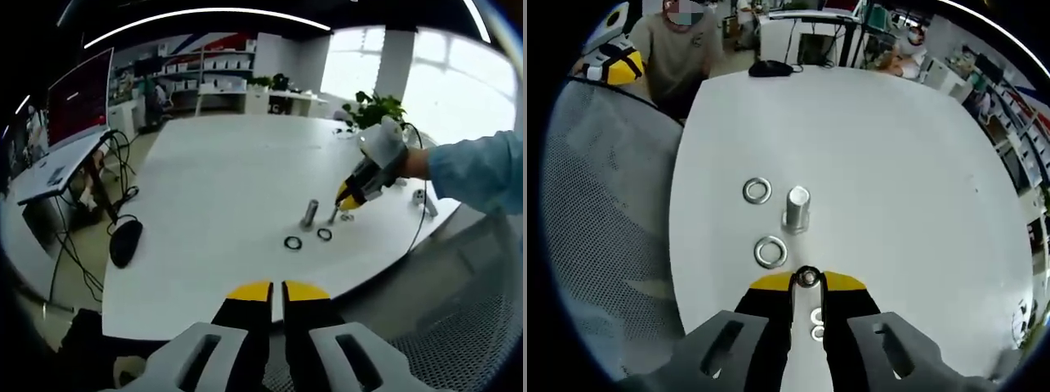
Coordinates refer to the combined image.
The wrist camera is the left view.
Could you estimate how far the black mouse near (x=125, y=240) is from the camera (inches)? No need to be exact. 11
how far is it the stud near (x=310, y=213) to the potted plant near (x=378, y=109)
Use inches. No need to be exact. 35
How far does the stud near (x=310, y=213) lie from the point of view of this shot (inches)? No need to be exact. 14
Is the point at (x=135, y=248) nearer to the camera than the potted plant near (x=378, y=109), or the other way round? point at (x=135, y=248)
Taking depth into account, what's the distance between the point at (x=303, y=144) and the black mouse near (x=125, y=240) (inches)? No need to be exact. 30
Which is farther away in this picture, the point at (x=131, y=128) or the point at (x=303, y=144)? point at (x=131, y=128)
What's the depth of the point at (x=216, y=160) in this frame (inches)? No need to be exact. 23
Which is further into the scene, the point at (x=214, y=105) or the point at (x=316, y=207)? point at (x=214, y=105)
